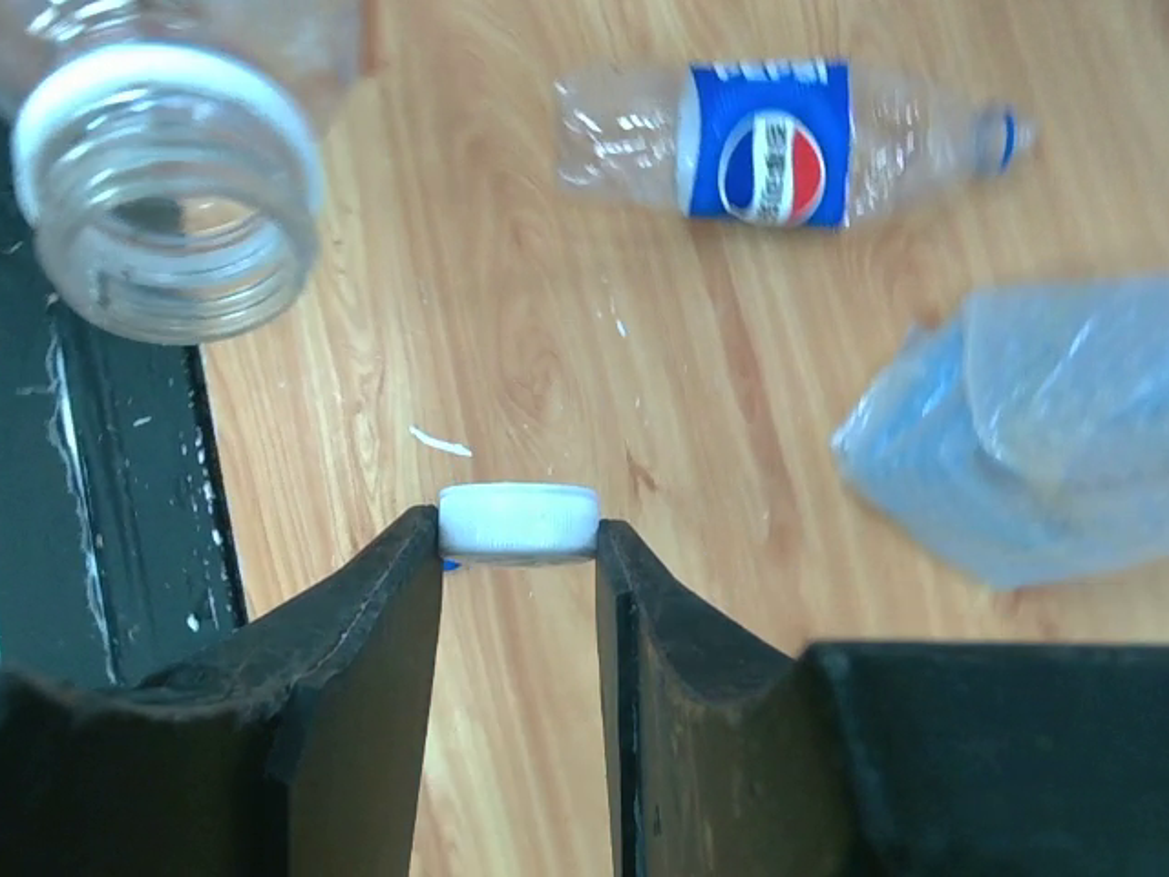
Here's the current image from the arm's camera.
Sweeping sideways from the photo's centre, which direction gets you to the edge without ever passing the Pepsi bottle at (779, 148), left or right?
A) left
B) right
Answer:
A
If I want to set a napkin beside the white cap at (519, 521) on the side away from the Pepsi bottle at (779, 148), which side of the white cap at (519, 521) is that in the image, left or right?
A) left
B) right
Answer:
A
